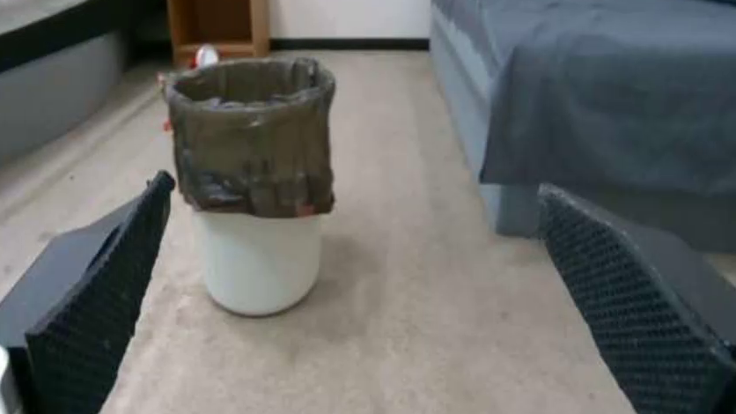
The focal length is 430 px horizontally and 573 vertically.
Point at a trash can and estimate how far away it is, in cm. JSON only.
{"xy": [247, 117], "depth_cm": 54.9}
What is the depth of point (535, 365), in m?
0.57
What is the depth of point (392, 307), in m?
0.67
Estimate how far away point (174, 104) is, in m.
0.57
